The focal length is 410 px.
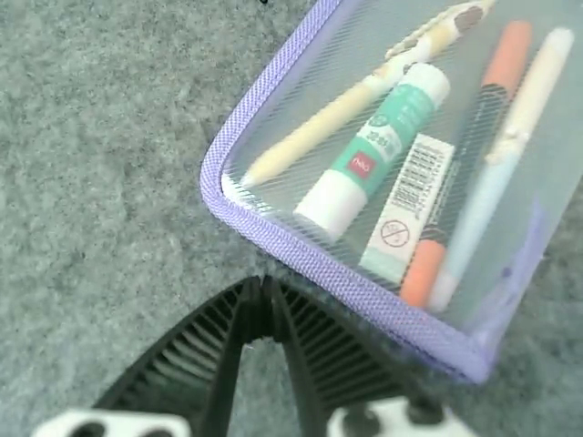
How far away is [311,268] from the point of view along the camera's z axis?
0.14 meters

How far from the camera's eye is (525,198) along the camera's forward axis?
0.502ft

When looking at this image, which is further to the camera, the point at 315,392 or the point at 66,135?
the point at 66,135

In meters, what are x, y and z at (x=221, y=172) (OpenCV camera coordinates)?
(-0.028, -0.017, 0.154)

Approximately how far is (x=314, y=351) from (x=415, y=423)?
0.03 metres

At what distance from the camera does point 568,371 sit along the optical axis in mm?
140

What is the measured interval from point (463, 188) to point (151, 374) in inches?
4.80

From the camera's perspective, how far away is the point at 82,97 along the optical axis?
0.17 metres

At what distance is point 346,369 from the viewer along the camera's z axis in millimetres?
90

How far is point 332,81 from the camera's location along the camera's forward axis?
0.17 metres

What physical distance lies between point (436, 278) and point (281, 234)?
0.06 m

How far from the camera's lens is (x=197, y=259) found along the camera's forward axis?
0.500ft

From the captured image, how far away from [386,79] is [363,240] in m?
0.07

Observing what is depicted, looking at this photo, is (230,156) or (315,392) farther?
(230,156)

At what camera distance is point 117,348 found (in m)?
0.14

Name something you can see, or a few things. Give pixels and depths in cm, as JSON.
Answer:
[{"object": "pale pen", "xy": [515, 137], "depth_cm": 15.8}, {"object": "orange marker", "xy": [469, 155], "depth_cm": 15.7}, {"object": "cream pen", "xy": [364, 86], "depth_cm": 16.4}]

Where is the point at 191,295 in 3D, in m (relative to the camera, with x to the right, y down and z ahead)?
(-0.037, 0.028, 0.149)
